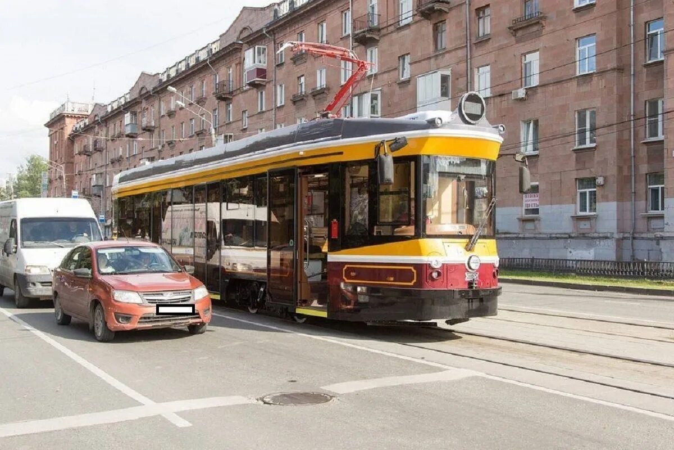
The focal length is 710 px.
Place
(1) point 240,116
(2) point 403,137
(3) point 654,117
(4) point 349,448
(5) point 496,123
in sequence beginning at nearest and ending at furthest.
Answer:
1. (4) point 349,448
2. (2) point 403,137
3. (3) point 654,117
4. (5) point 496,123
5. (1) point 240,116

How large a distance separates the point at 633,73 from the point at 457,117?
20.5m

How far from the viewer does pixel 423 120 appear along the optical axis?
10320 millimetres

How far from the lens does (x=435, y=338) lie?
10.7 m

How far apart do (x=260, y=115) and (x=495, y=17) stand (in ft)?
69.5

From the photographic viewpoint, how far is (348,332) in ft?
37.3

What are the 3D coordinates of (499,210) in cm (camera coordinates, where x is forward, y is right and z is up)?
(3288, 749, 69)

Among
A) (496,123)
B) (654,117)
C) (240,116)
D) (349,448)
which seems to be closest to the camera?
(349,448)

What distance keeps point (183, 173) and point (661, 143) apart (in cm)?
1951

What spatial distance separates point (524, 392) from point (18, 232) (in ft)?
41.7

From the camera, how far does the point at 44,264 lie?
601 inches

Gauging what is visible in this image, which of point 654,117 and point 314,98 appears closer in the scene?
point 654,117

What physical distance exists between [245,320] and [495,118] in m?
23.1

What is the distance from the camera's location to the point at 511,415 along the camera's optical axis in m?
6.18

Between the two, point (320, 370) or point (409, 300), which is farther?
point (409, 300)

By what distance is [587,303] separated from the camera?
56.7 feet

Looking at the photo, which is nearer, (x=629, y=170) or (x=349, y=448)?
(x=349, y=448)

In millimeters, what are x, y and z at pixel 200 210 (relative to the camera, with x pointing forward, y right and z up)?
(15289, -2916, 307)

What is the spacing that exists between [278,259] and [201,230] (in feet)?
12.3

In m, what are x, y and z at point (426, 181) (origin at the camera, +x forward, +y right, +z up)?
(10.11, 1.26, 0.61)

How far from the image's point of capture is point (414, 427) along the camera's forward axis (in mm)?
5816

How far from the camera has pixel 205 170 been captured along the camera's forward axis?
1498cm

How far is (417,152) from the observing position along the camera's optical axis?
1019 cm
